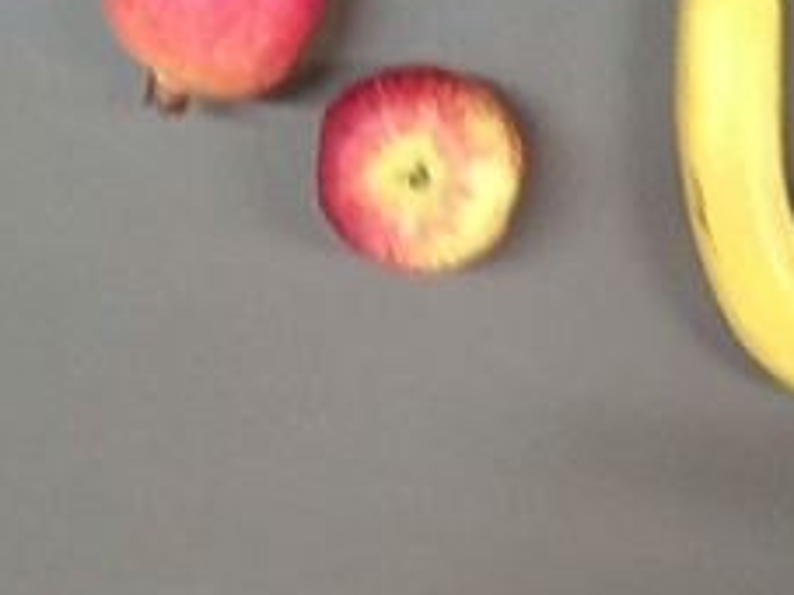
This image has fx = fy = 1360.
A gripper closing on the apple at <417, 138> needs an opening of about 7 cm.
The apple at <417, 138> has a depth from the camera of 46 cm.
